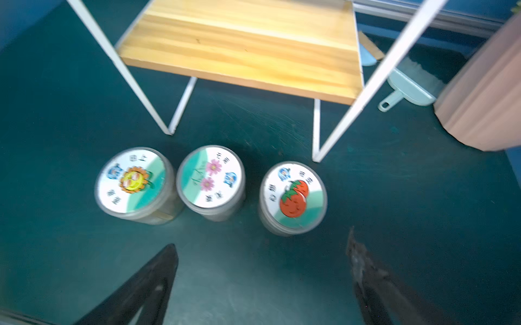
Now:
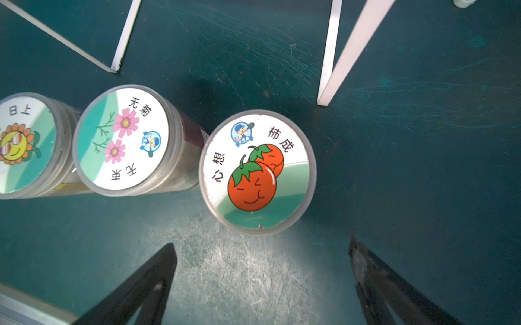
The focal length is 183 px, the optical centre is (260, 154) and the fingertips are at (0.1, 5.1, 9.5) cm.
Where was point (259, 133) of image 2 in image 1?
[293, 173]
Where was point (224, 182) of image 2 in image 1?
[277, 201]
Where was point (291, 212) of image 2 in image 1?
[315, 217]
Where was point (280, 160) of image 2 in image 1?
[307, 189]
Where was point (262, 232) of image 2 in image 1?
[301, 229]
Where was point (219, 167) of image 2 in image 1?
[273, 192]
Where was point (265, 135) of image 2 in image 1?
[297, 175]
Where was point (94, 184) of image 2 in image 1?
[194, 204]
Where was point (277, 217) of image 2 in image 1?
[308, 221]
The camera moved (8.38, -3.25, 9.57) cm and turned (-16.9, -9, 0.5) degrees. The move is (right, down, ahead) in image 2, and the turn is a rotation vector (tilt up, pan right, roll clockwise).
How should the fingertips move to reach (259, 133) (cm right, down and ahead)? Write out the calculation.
Same point in image 1: (293, 173)
Lens distortion: small
With the camera's turn undone = (293, 173) rotated by (16.9, 9, -0.5) degrees = (325, 118)
Parallax in x = 325 - 259 = 66 px
Pixels from centre = 325 - 260 = 65 px
Depth = (focal length * move right - pixels from centre * move ahead) / parallax = (183 * 8.38 - 65 * 9.57) / 66 = (1533.54 - 622.05) / 66 = 911.49 / 66 = 13.8 cm
Right of the camera = (x - centre x) * depth / focal length = (259 - 260) * 13.8 / 183 = -0.1 cm
Down from the camera = (y - centre y) * depth / focal length = (133 - 154) * 13.8 / 183 = -1.6 cm
From the fingertips = (right, down, depth) - fingertips = (-0.1, -1.6, 13.8) - (0.1, 5.1, 9.5) = (-0.2, -6.7, 4.3) cm
Between the fingers? no
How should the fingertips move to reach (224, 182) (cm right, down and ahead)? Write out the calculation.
Same point in image 1: (277, 201)
Lens distortion: small
With the camera's turn undone = (277, 201) rotated by (16.9, 9, -0.5) degrees = (306, 146)
Parallax in x = 306 - 224 = 82 px
Pixels from centre = 306 - 260 = 46 px
Depth = (focal length * move right - pixels from centre * move ahead) / parallax = (183 * 8.38 - 46 * 9.57) / 82 = (1533.54 - 440.22) / 82 = 1093.32 / 82 = 13.3 cm
Right of the camera = (x - centre x) * depth / focal length = (224 - 260) * 13.3 / 183 = -2.6 cm
Down from the camera = (y - centre y) * depth / focal length = (182 - 154) * 13.3 / 183 = 2.0 cm
From the fingertips = (right, down, depth) - fingertips = (-2.6, 2.0, 13.3) - (0.1, 5.1, 9.5) = (-2.7, -3.1, 3.8) cm
Between the fingers? no
